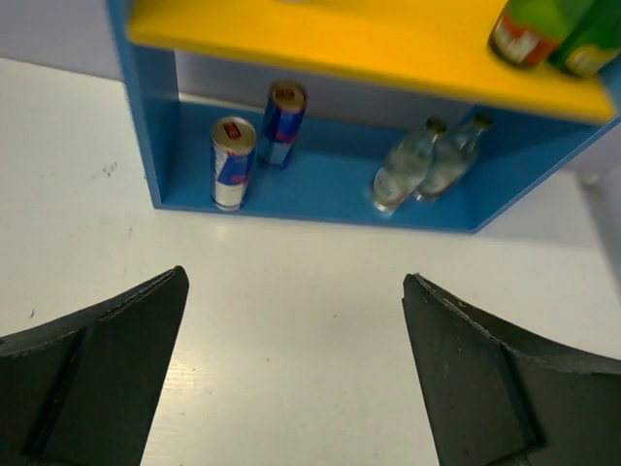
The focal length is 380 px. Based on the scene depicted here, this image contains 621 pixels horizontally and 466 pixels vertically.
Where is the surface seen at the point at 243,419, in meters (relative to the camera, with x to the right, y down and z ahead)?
(-0.074, 0.207, 0.424)

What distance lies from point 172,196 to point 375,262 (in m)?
0.30

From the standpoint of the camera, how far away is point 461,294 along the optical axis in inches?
21.67

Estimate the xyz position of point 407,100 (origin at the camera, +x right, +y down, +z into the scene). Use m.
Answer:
(0.165, -0.228, 0.639)

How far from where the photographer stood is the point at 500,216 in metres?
0.63

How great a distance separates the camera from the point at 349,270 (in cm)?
53.1

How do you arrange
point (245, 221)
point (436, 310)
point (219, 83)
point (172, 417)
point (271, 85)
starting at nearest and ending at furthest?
point (436, 310) < point (172, 417) < point (271, 85) < point (245, 221) < point (219, 83)

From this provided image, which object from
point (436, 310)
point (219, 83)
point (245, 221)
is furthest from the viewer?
point (219, 83)

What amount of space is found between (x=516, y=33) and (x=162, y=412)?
52.5cm

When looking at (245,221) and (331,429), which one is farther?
(245,221)

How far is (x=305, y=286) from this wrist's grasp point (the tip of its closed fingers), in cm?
36.1

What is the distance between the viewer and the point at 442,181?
55.4cm

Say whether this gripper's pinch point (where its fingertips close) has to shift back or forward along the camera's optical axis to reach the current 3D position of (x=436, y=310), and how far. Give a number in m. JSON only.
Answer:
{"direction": "back", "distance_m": 0.038}

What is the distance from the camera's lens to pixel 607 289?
24.11 inches

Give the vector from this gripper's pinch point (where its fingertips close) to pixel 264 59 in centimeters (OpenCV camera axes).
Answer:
(-3.0, -15.8, 15.3)

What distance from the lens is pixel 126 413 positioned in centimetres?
10.3

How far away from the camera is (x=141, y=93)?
338 millimetres

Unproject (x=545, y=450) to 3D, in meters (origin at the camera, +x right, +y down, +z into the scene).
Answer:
(0.041, 0.037, 0.064)

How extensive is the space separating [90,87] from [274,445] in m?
0.57

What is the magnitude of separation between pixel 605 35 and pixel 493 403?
431mm

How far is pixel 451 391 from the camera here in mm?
100

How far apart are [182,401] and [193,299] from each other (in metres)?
0.12

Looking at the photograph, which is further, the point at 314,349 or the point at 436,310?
the point at 314,349

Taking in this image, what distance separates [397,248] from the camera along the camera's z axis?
1.844ft

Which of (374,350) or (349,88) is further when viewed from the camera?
(349,88)

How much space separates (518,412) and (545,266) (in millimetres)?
639

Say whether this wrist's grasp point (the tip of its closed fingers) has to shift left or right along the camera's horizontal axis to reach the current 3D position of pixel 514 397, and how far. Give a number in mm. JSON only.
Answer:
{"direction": "right", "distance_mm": 44}
